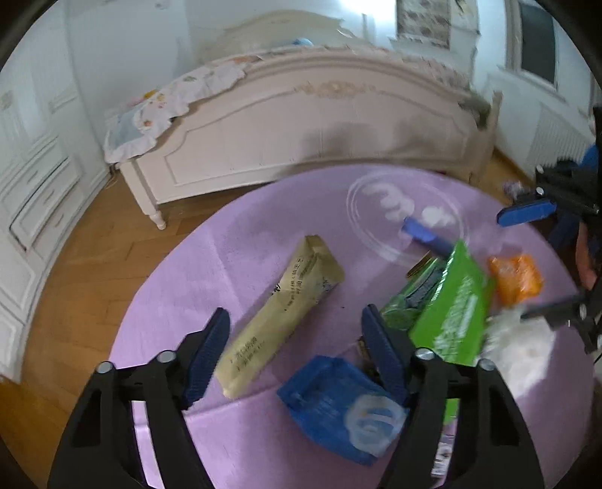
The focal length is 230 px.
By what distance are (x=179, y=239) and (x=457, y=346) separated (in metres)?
1.20

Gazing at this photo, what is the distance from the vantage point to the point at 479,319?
126mm

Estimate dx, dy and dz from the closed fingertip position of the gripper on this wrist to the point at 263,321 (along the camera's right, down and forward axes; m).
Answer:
(-0.022, 0.013, 0.021)

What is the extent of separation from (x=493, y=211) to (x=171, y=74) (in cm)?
300.5

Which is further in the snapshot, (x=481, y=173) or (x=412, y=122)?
(x=481, y=173)

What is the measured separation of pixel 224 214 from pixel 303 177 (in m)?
0.11

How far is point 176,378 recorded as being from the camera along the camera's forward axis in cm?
6.4

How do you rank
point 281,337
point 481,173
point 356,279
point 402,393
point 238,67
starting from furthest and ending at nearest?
point 481,173, point 238,67, point 356,279, point 281,337, point 402,393

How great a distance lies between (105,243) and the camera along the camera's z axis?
113.2 centimetres

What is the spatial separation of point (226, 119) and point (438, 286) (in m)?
0.91

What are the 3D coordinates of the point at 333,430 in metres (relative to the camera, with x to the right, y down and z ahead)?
(0.023, 0.110, 0.110)

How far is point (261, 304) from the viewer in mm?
185

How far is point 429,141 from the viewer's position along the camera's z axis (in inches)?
35.85

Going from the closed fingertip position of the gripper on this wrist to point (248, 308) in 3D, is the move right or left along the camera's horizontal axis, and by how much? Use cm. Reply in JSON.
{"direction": "left", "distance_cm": 3.8}

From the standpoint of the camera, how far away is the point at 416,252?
0.21m

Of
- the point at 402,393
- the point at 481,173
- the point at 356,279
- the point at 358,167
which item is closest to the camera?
the point at 402,393

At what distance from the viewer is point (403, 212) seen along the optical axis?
241mm

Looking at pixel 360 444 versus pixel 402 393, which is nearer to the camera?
pixel 402 393

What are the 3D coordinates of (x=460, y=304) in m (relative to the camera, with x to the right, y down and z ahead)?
(0.118, 0.038, 0.132)

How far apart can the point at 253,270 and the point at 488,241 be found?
10.65 inches

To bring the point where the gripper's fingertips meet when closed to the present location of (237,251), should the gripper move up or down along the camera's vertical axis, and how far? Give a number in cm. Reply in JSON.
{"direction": "up", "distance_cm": 3.5}

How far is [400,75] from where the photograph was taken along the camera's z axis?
0.65 metres

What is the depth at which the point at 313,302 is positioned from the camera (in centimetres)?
16.6

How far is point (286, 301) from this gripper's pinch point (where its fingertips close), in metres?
0.03

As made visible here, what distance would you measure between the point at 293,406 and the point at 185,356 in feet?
0.29

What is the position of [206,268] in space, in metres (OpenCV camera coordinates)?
(-0.085, 0.016, 0.209)

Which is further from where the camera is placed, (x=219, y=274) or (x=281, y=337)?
(x=219, y=274)
